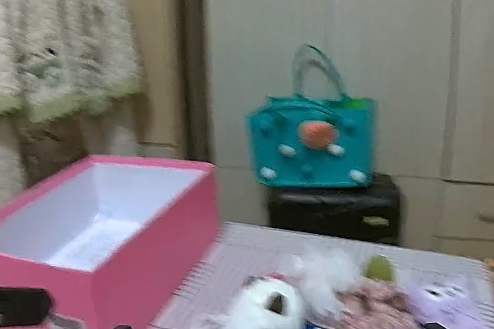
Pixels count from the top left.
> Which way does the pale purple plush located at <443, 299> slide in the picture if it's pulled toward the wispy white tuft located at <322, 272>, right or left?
left
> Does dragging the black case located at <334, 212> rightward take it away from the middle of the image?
yes
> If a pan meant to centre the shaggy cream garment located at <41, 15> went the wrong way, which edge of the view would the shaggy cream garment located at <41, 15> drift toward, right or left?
left
